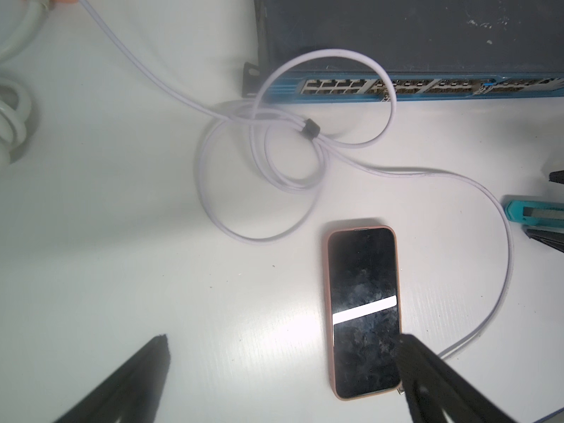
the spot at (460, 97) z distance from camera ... 262mm
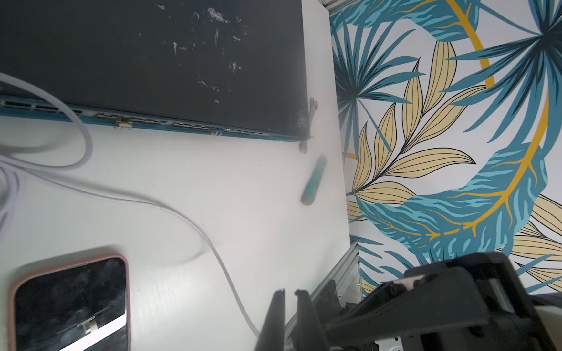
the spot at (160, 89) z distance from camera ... 225mm
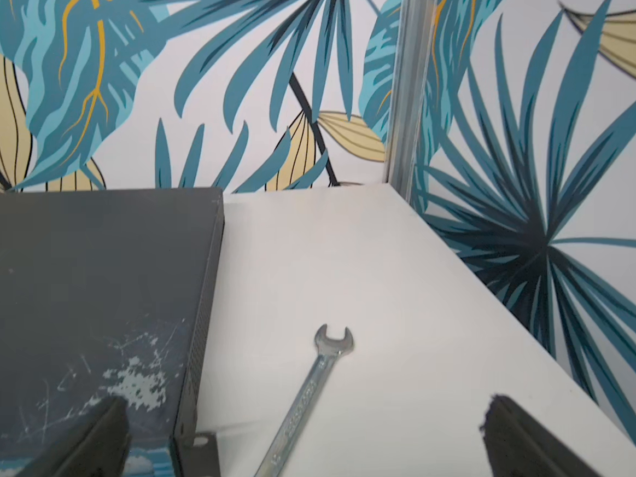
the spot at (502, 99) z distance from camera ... 371mm
